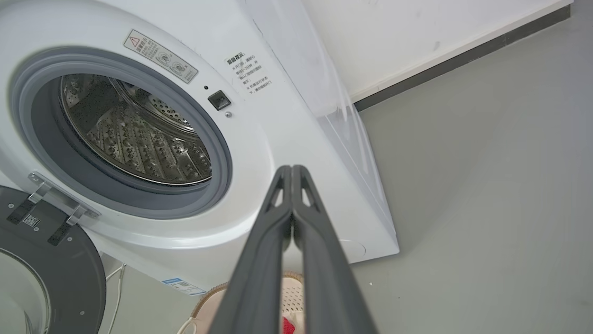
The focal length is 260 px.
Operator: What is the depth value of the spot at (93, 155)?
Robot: Approximately 0.516 m
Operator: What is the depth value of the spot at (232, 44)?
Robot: Approximately 0.269 m
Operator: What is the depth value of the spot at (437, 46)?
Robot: Approximately 0.814 m
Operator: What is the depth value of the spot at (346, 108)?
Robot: Approximately 0.670 m
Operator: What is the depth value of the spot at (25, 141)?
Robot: Approximately 0.401 m
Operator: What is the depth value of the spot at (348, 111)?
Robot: Approximately 0.662 m
